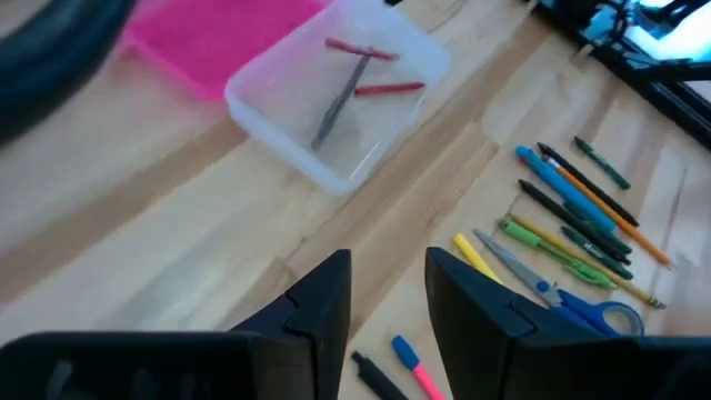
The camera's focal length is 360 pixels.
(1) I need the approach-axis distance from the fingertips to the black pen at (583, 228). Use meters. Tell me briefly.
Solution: The black pen at (583, 228): 0.252 meters.
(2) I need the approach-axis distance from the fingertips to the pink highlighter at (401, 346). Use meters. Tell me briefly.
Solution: The pink highlighter at (401, 346): 0.119 meters.
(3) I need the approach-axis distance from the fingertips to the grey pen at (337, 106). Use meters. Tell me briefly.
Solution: The grey pen at (337, 106): 0.266 meters.
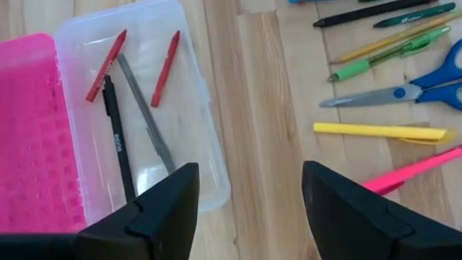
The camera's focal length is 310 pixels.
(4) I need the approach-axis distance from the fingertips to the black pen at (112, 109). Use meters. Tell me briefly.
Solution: The black pen at (112, 109): 0.211 meters.
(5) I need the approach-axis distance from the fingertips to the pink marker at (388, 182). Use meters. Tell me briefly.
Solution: The pink marker at (388, 182): 0.164 meters.
